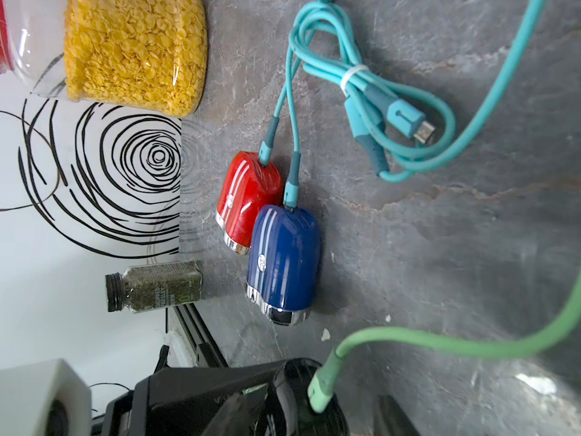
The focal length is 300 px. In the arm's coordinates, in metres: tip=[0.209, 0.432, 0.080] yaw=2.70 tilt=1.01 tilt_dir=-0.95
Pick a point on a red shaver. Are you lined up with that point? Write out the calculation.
Red shaver: at (254, 182)
Going straight down, the gripper lands at: (438, 355)
Gap right in the picture: about -0.122 m
Gap up in the picture: about 0.082 m
Picture right, in the arm's axes = (cos(yaw), sin(yaw)) = (cos(2.70), sin(2.70)) = (-0.904, 0.427)
Picture up, in the arm's axes = (-sin(yaw), cos(yaw)) = (-0.427, -0.904)
Move = gap right * picture right + gap up * picture up = -0.122 * (-0.904, 0.427) + 0.082 * (-0.427, -0.904) = (0.075, -0.126) m
Target = tip + move = (0.209, 0.432) + (0.075, -0.126) = (0.284, 0.306) m
Length of the move = sqrt(0.075^2 + (-0.126)^2) = 0.147 m
Lined up (within 0.02 m)? 0.147 >= 0.02, so no
